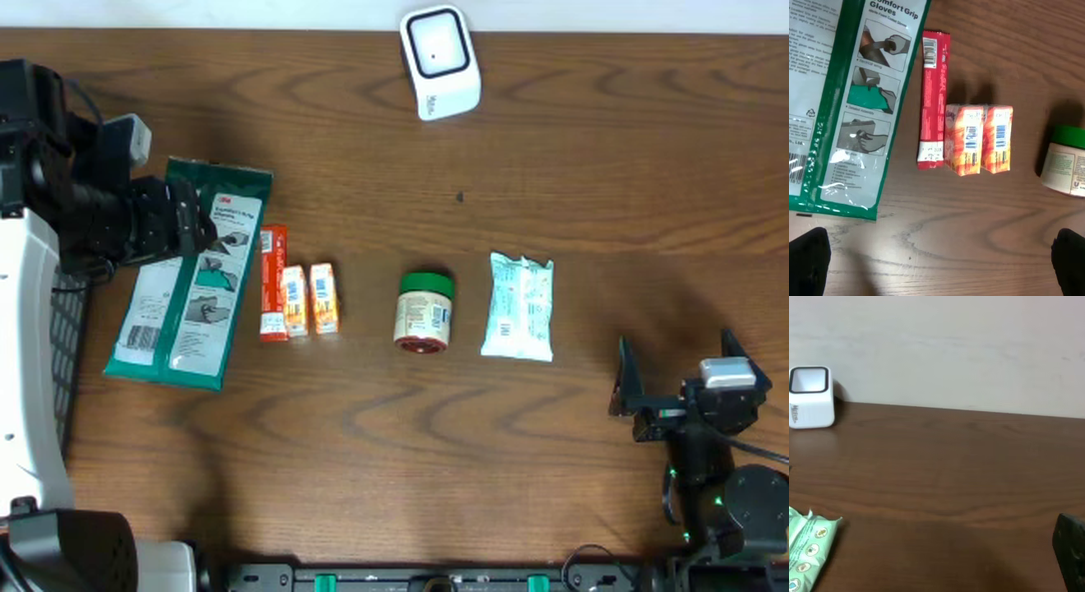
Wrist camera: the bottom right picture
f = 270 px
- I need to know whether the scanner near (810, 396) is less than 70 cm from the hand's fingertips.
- Yes.
